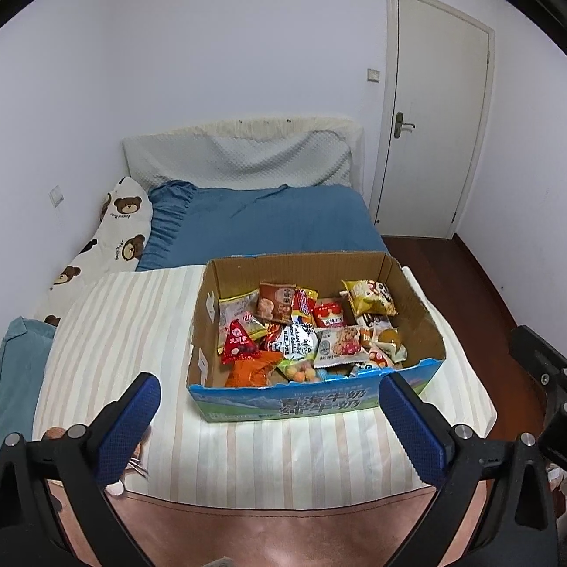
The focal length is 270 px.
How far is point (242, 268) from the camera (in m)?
0.47
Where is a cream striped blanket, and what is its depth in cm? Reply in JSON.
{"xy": [126, 332], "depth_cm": 46.8}
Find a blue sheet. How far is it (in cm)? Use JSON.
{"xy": [266, 227], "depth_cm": 129.2}
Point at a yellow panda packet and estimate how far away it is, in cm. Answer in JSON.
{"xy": [370, 296], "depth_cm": 41.7}
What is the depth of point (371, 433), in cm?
33.1
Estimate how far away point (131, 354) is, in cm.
43.5
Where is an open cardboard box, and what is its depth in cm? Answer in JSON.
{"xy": [310, 406], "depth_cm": 32.7}
